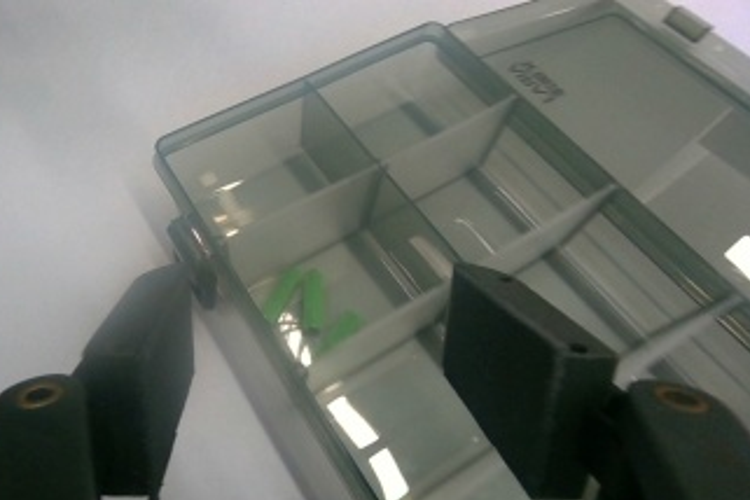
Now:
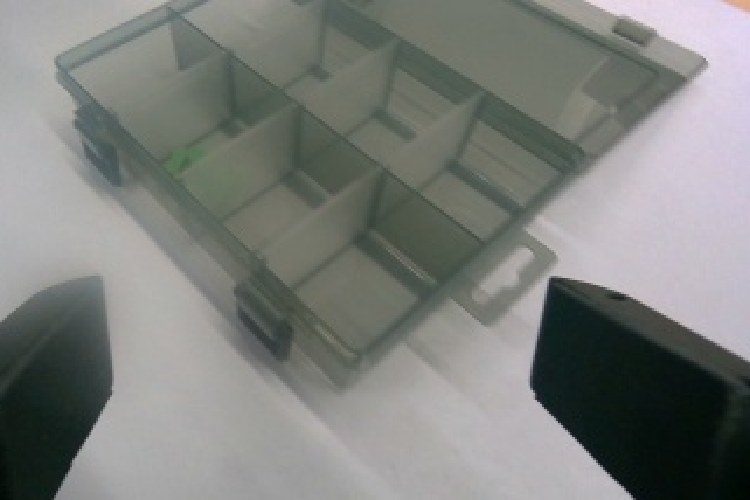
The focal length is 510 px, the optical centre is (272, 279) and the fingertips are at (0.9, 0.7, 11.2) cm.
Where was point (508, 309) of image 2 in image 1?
out of view
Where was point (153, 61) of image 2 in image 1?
[272, 136]
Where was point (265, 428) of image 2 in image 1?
out of view
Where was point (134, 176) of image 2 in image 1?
[230, 297]
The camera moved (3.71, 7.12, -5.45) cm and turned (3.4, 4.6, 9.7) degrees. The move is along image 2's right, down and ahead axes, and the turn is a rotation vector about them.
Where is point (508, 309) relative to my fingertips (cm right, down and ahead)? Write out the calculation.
Same point in image 1: out of view, so can't triangulate
Depth by eye ≈ 20.9 cm
Right of the camera = (x - centre x) · depth / focal length = (508 - 272) · 20.9 / 510 = 9.7 cm
Down from the camera = (y - centre y) · depth / focal length = (309 - 279) · 20.9 / 510 = 1.2 cm
From the fingertips = (right, down, depth) - fingertips = (9.7, 1.2, 20.9) - (0.9, 0.7, 11.2) = (8.8, 0.5, 9.7) cm
If I closed now, would that point be between the fingertips? no
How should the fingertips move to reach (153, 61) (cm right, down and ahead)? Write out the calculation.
Same point in image 1: (272, 136)
Lens distortion: small
With the camera's turn undone = (272, 136) rotated by (-3.4, -4.6, -9.7) degrees = (210, 173)
Disparity in y = 173 - 61 = 112 px
Pixels from centre = 173 - 279 = -106 px
Depth = (focal length · move down - pixels from centre · move ahead) / disparity = (510 · 7.12 - (-106) · (-5.45)) / 112 = (3631.2 - 577.7) / 112 = 3053.5 / 112 = 27.3 cm
Right of the camera = (x - centre x) · depth / focal length = (153 - 272) · 27.3 / 510 = -6.4 cm
Down from the camera = (y - centre y) · depth / focal length = (61 - 279) · 27.3 / 510 = -11.7 cm
From the fingertips = (right, down, depth) - fingertips = (-6.4, -11.7, 27.3) - (0.9, 0.7, 11.2) = (-7.3, -12.4, 16.1) cm
If I closed now, would that point be between the fingertips? no
